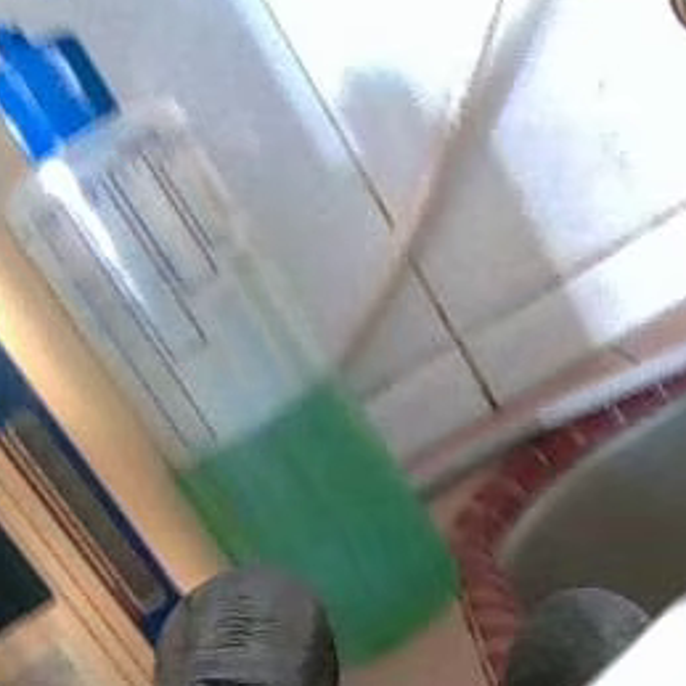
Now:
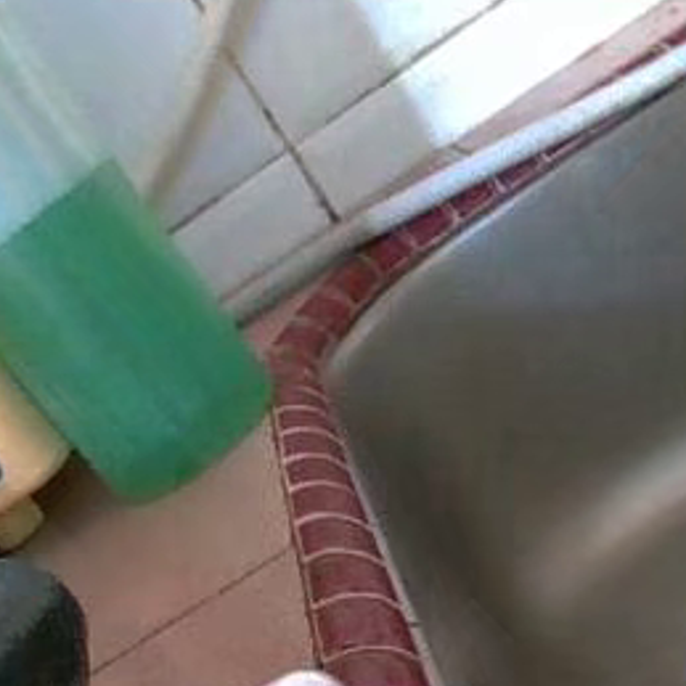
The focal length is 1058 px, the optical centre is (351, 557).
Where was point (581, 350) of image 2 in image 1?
out of view
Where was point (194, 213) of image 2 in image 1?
[366, 397]
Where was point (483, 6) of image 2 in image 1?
[645, 226]
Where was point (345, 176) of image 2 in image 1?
[508, 370]
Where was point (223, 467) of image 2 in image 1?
[417, 646]
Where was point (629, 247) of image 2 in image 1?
out of view
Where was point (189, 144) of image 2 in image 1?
[368, 336]
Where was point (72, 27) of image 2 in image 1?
[275, 233]
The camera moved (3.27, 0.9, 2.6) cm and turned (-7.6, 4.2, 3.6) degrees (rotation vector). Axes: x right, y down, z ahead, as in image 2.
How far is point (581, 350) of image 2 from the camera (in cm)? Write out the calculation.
Same point in image 1: out of view, so can't triangulate
Depth by eye ≈ 40.1 cm
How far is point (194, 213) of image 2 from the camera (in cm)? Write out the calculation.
Same point in image 1: (366, 397)
Lens distortion: small
With the camera's turn undone = (366, 397) rotated by (7.6, -4.2, -3.6) degrees = (273, 251)
Shift in x = 273 − 194 = 79 px
Pixels from centre = 273 − 351 = -78 px
Depth = (focal length × move right − pixels from centre × move ahead) ÷ shift = (1058 × 3.27 − (-78) × 2.6) ÷ 79 = (3459.66 − (-202.8)) ÷ 79 = 3662.46 ÷ 79 = 46.4 cm
